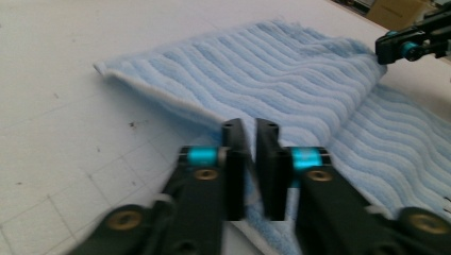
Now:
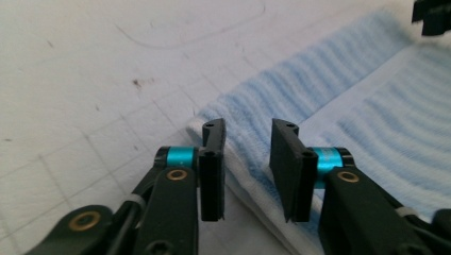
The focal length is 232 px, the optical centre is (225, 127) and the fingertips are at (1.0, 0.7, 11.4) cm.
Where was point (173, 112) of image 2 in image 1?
[166, 149]
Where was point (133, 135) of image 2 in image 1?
[131, 172]
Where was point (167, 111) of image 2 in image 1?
[160, 148]
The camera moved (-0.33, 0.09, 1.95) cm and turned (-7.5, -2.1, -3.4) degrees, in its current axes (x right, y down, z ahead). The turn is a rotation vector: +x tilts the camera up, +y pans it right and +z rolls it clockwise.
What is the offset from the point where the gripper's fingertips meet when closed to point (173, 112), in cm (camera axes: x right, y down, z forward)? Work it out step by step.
Same point in image 1: (166, 149)
Lens distortion: small
Without the rotation = (166, 149) rotated by (7.5, 2.1, 3.4) degrees = (175, 115)
Shift in y = 115 - 112 = 3 px, too small to triangulate
Estimated depth ≈ 13.5 cm
Right of the camera = (x - centre x) * depth / focal length = (173 - 225) * 13.5 / 232 = -3.0 cm
Down from the camera = (y - centre y) * depth / focal length = (112 - 127) * 13.5 / 232 = -0.9 cm
Offset = (right, down, depth) - fingertips = (-3.0, -0.9, 13.5) - (1.0, 0.7, 11.4) = (-4.0, -1.6, 2.1) cm
Between the fingers? no
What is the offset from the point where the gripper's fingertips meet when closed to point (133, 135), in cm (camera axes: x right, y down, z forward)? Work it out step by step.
Same point in image 1: (131, 172)
Lens distortion: small
Without the rotation = (131, 172) rotated by (7.5, 2.1, 3.4) degrees = (141, 135)
Shift in x = 141 - 133 = 8 px, too small to triangulate
Estimated depth ≈ 12.1 cm
Right of the camera = (x - centre x) * depth / focal length = (133 - 225) * 12.1 / 232 = -4.8 cm
Down from the camera = (y - centre y) * depth / focal length = (135 - 127) * 12.1 / 232 = 0.4 cm
Offset = (right, down, depth) - fingertips = (-4.8, 0.4, 12.1) - (1.0, 0.7, 11.4) = (-5.8, -0.3, 0.7) cm
Between the fingers? no
